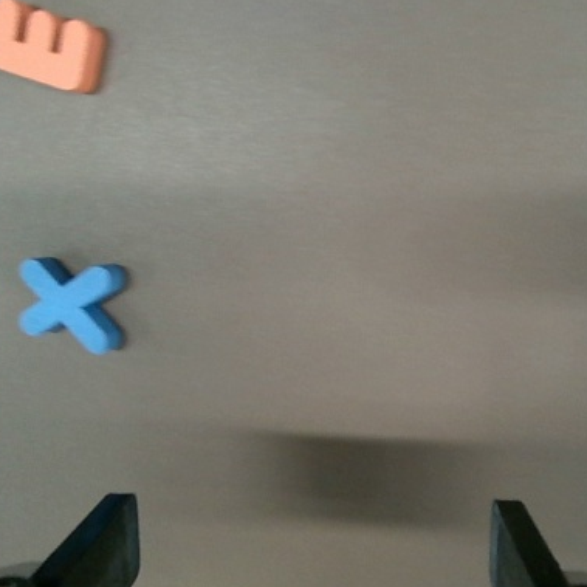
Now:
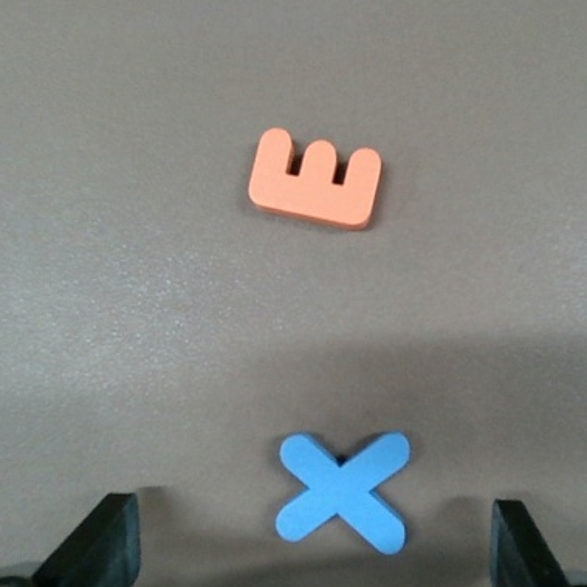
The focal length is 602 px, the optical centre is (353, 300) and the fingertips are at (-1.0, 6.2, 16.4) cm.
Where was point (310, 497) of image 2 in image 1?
[41, 306]
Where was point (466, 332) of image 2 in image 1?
[178, 180]
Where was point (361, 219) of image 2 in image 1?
[75, 85]
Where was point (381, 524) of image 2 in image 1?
[90, 331]
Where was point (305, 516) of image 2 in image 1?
[39, 319]
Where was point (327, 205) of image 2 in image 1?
[48, 70]
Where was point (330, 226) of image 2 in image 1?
[54, 90]
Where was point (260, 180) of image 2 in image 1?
out of view
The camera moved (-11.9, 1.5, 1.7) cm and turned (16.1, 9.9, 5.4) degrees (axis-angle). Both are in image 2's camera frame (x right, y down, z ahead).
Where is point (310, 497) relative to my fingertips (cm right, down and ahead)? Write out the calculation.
Same point in image 1: (41, 306)
Lens distortion: small
Corrected for the turn = (41, 306) rotated by (-16.1, -9.9, -5.4) degrees = (-118, 533)
Disparity in x = -118 − 310 = -428 px
Pixels from centre = -118 − 353 = -471 px
Depth = (focal length × move right − pixels from centre × move ahead) / disparity = (602 × (-11.9) − (-471) × 1.7) / (-428) = (-7163.8 − (-800.7)) / (-428) = -6363.1 / (-428) = 14.9 cm
Right of the camera = (x − centre x) × depth / focal length = (310 − 353) × 14.9 / 602 = -1.1 cm
Down from the camera = (y − centre y) × depth / focal length = (497 − 300) × 14.9 / 602 = 4.9 cm
From the fingertips = (right, down, depth) − fingertips = (-1.1, 4.9, 14.9) − (-1.0, 6.2, 16.4) = (-0.1, -1.3, -1.5) cm
Between the fingers? maybe
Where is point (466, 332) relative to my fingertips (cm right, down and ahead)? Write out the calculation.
Same point in image 1: (178, 180)
Lens distortion: small
Corrected for the turn = (178, 180) rotated by (-16.1, -9.9, -5.4) degrees = (57, 372)
Disparity in x = 57 − 466 = -409 px
Pixels from centre = 57 − 353 = -296 px
Depth = (focal length × move right − pixels from centre × move ahead) / disparity = (602 × (-11.9) − (-296) × 1.7) / (-409) = (-7163.8 − (-503.2)) / (-409) = -6660.6 / (-409) = 16.3 cm
Right of the camera = (x − centre x) × depth / focal length = (466 − 353) × 16.3 / 602 = 3.1 cm
Down from the camera = (y − centre y) × depth / focal length = (332 − 300) × 16.3 / 602 = 0.9 cm
From the fingertips = (right, down, depth) − fingertips = (3.1, 0.9, 16.3) − (-1.0, 6.2, 16.4) = (4.1, -5.3, -0.1) cm
Between the fingers? no
